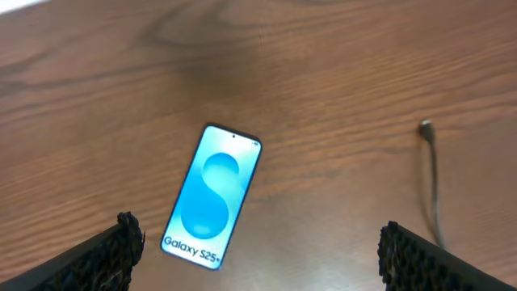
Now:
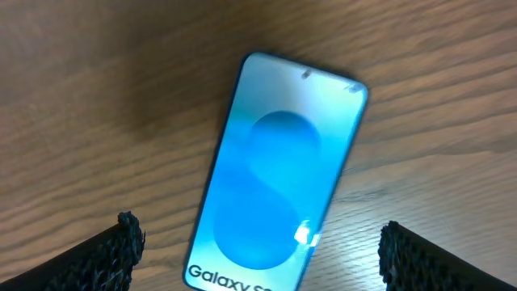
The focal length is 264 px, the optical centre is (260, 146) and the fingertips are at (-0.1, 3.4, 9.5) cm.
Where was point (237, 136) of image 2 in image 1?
[199, 165]
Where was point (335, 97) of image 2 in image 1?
[246, 147]
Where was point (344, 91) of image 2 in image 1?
[251, 144]
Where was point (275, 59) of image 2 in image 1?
[220, 128]
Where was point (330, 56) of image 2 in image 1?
[247, 129]
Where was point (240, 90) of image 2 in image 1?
[202, 142]
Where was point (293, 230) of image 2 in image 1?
[224, 216]
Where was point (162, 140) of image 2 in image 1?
[161, 165]
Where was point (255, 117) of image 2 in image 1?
[208, 155]
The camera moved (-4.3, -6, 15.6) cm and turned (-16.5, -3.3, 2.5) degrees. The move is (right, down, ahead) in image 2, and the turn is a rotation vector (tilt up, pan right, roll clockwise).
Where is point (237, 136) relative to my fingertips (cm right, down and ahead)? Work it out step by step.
Match in image 1: (199, 165)
Lens distortion: small
Corrected for the turn = (199, 165) rotated by (16.5, 3.3, -2.5) degrees = (213, 91)
Parallax in y = 91 − 136 = -45 px
Pixels from centre = 91 − 146 = -55 px
Depth = (focal length × move down − pixels from centre × move ahead) / parallax = (264 × (-6) − (-55) × 15.6) / (-45) = (-1584 − (-858)) / (-45) = -726 / (-45) = 16.1 cm
Right of the camera = (x − centre x) × depth / focal length = (237 − 260) × 16.1 / 264 = -1.4 cm
Down from the camera = (y − centre y) × depth / focal length = (136 − 146) × 16.1 / 264 = -0.6 cm
Offset = (right, down, depth) − fingertips = (-1.4, -0.6, 16.1) − (-0.1, 3.4, 9.5) = (-1.3, -4.0, 6.6) cm
Between the fingers? no
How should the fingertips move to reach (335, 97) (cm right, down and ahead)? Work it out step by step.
Match in image 1: (246, 147)
Lens distortion: small
Corrected for the turn = (246, 147) rotated by (16.5, 3.3, -2.5) degrees = (259, 69)
Parallax in x = 259 − 335 = -76 px
Pixels from centre = 259 − 260 = -1 px
Depth = (focal length × move right − pixels from centre × move ahead) / parallax = (264 × (-4.3) − (-1) × 15.6) / (-76) = (-1135.2 − (-15.6)) / (-76) = -1119.6 / (-76) = 14.7 cm
Right of the camera = (x − centre x) × depth / focal length = (335 − 260) × 14.7 / 264 = 4.2 cm
Down from the camera = (y − centre y) × depth / focal length = (97 − 146) × 14.7 / 264 = -2.7 cm
Offset = (right, down, depth) − fingertips = (4.2, -2.7, 14.7) − (-0.1, 3.4, 9.5) = (4.3, -6.1, 5.2) cm
Between the fingers? no
